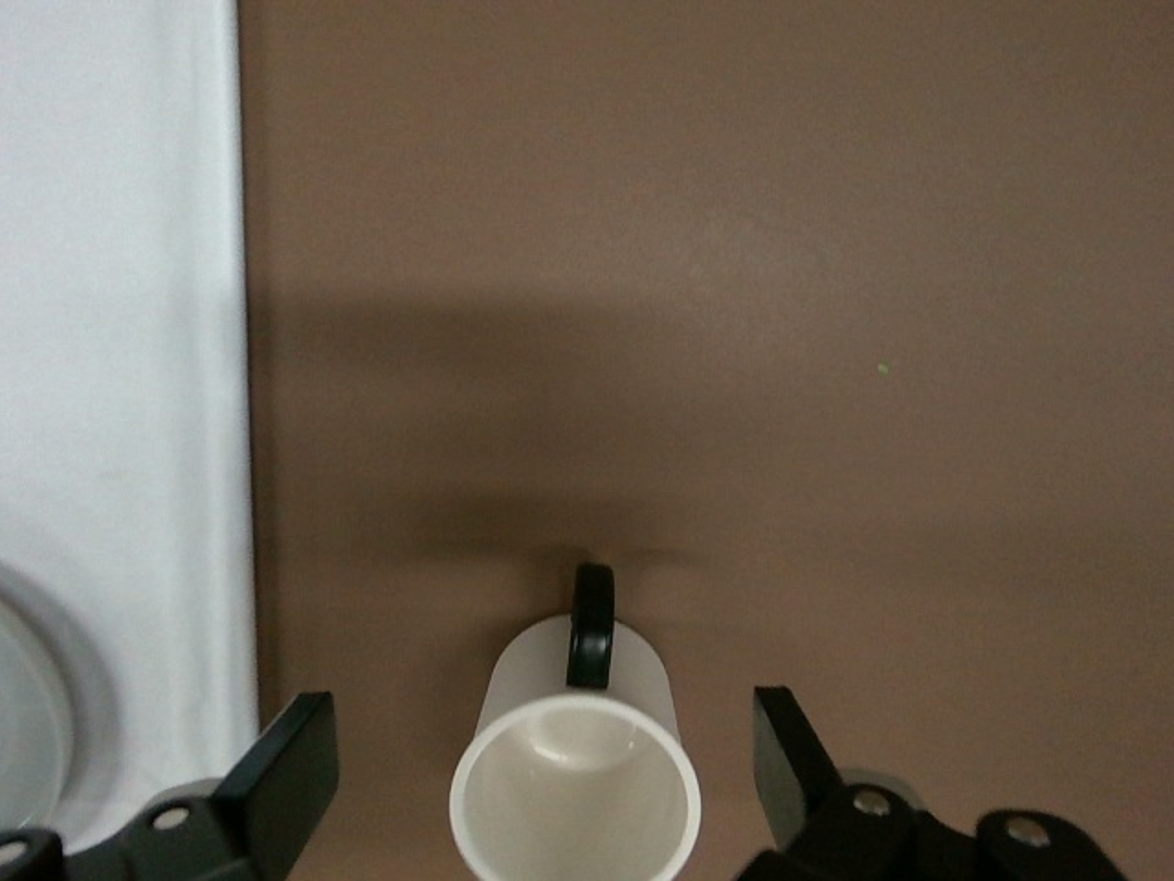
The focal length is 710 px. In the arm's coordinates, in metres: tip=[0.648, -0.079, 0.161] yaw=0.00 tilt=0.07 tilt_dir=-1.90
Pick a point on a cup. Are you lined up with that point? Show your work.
Cup: at (576, 788)
Going straight down, the gripper lands at: (572, 507)
Error right in the image: about 0.000 m
Error up in the image: about -0.139 m
Image right, in the arm's axes = (cos(yaw), sin(yaw)) = (cos(0.00), sin(0.00)) = (1.000, 0.000)
Image up, in the arm's axes = (-sin(yaw), cos(yaw)) = (0.000, 1.000)
Move = error right * image right + error up * image up = 0.000 * (1.000, 0.000) + (-0.139) * (0.000, 1.000) = (0.000, -0.139) m
New position = tip + move = (0.648, -0.079) + (0.000, -0.139) = (0.648, -0.218) m
Distance to move = sqrt(0.000^2 + (-0.139)^2) = 0.139 m
Lined up (within 0.02 m)? 0.139 >= 0.02, so no
